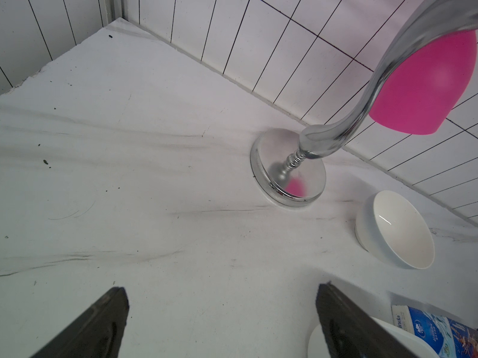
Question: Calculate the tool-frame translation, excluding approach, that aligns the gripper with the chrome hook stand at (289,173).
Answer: The gripper should go 0.130 m to the right and 0.059 m down.

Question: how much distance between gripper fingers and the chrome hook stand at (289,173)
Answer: roughly 0.287 m

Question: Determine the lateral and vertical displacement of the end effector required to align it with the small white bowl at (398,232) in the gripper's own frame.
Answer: The alignment correction needed for the small white bowl at (398,232) in the end effector's frame is 0.330 m to the right and 0.153 m down.

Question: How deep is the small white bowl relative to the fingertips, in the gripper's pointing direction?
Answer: 0.217 m in the pointing direction.

